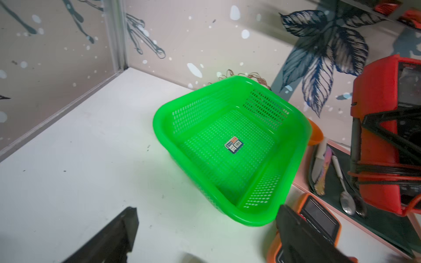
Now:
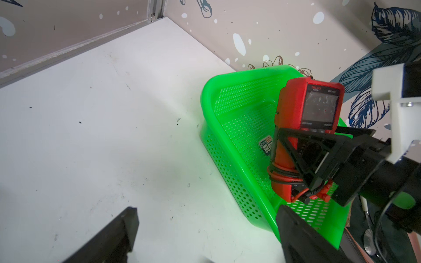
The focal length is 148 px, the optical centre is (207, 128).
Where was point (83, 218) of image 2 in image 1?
[74, 243]
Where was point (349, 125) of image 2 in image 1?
[308, 106]
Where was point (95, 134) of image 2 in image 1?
[78, 176]
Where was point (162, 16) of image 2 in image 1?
[127, 67]
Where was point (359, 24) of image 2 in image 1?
[276, 29]
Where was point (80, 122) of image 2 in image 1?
[65, 171]
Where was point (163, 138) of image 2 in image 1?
[137, 165]
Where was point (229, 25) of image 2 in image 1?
[181, 58]
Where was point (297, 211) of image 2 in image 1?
[258, 191]
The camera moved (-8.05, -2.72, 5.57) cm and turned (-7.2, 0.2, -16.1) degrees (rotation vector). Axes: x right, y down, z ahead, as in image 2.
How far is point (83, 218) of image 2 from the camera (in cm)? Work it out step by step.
Same point in image 1: (74, 243)
Lens distortion: small, but non-square pixels can throw off triangulation
Depth ≈ 16.7 cm
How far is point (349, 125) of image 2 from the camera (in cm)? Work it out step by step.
Same point in image 1: (308, 106)
Lens distortion: small
Corrected for the turn = (308, 106) rotated by (7.2, -0.2, 16.1) degrees = (313, 116)
Shift in x = 313 − 349 = -36 px
Pixels from centre = 313 − 207 = 106 px
Depth = (focal length × move right − pixels from centre × move ahead) ÷ shift = (148 × (-8.05) − 106 × 5.57) ÷ (-36) = (-1191.4 − 590.42) ÷ (-36) = -1781.82 ÷ (-36) = 49.5 cm
